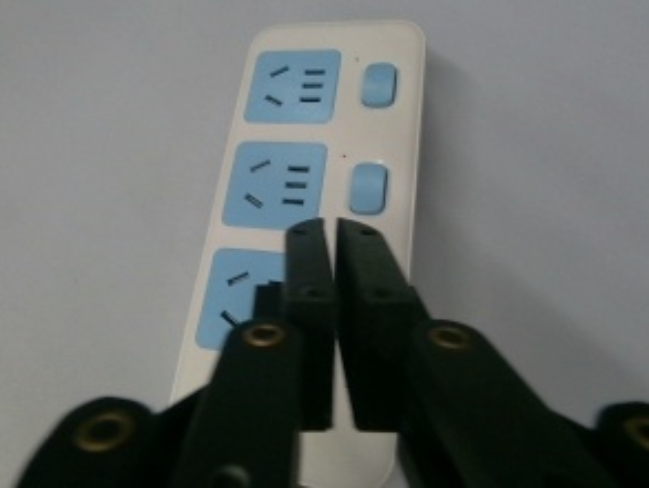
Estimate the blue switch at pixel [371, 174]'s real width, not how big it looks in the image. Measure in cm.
It measures about 1.2 cm.
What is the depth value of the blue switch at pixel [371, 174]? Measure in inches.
Depth: 6.4 in.
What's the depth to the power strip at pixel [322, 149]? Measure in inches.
It's about 6.8 in away.
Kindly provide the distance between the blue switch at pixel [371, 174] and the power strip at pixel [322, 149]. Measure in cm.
That's roughly 2.0 cm.
